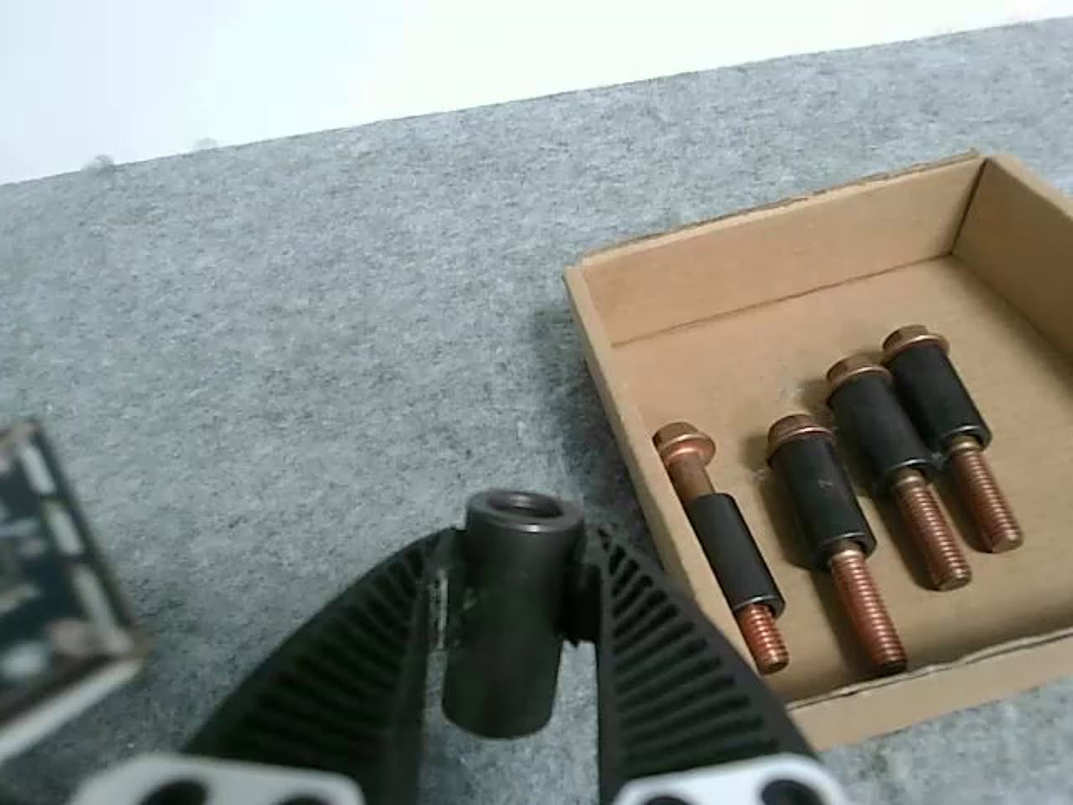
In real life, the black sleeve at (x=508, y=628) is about 4 cm long.
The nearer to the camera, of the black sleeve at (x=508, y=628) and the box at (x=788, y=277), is the black sleeve.
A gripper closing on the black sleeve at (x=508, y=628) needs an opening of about 2 cm.
